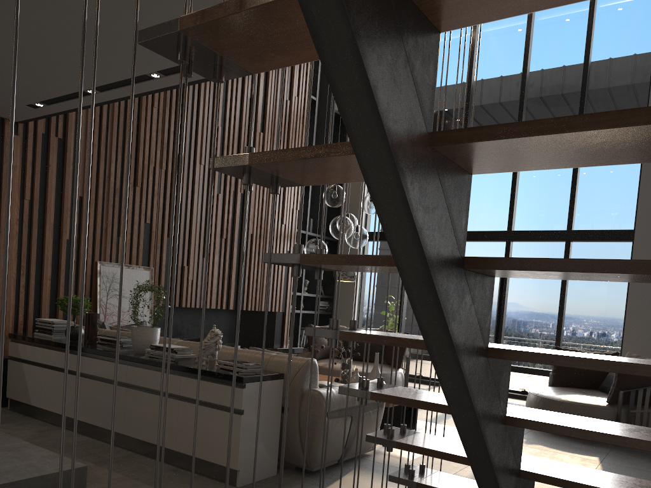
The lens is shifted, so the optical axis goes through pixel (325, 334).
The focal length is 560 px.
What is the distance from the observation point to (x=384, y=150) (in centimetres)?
99

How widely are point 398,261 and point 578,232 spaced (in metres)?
7.70

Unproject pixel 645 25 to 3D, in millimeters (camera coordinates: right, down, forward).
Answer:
(4351, -4209, 7564)

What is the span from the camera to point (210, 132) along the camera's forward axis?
7.10 m

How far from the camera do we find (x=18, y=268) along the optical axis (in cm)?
531

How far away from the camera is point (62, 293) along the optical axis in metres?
5.65

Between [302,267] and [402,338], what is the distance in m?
0.38

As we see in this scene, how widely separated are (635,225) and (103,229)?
6787 mm

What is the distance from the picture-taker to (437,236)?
1.18 m

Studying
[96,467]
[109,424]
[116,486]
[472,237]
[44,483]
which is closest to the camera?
[44,483]

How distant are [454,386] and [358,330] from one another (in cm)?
53

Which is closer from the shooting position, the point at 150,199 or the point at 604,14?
the point at 150,199

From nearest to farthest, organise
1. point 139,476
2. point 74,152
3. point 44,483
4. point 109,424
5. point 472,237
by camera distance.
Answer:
point 44,483 → point 139,476 → point 109,424 → point 74,152 → point 472,237

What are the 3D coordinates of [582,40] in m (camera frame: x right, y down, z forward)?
(3.69, -4.24, 8.01)

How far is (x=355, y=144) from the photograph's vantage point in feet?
3.31

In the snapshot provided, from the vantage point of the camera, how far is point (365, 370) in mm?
7084

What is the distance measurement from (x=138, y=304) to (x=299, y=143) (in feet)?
16.9

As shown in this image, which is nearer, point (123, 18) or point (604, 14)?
point (123, 18)

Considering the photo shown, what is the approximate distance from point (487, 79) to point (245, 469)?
7810mm

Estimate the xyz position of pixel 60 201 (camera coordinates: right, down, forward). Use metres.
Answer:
(-2.66, -1.34, 5.59)

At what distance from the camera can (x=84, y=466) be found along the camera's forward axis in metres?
2.93

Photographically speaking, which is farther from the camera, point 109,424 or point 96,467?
point 109,424

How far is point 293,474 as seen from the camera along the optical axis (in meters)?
3.84
